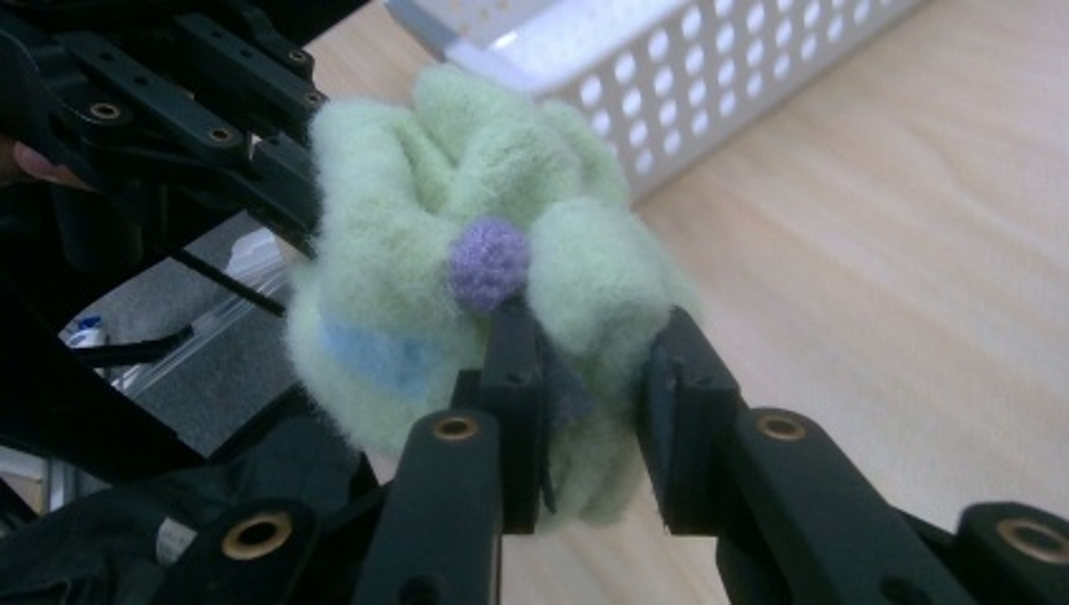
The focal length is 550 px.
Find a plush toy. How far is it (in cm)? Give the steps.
Location: (477, 213)
Opposite edges: (316, 247), (651, 339)
Size in pixels = √((651 − 316)² + (339 − 247)²) = 347 px
True size ≈ 5.5 cm
Depth = focal length × true size / size in pixels = 550 × 5.5 / 347 = 8.7 cm
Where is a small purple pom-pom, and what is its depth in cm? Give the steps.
Location: (492, 250)
Opposite edges: (489, 218), (489, 308)
Size in pixels = 308 − 218 = 90 px
True size ≈ 1.5 cm
Depth = focal length × true size / size in pixels = 550 × 1.5 / 90 = 9.2 cm
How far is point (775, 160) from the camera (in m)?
0.24
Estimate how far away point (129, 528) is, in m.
0.34
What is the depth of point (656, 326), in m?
0.09
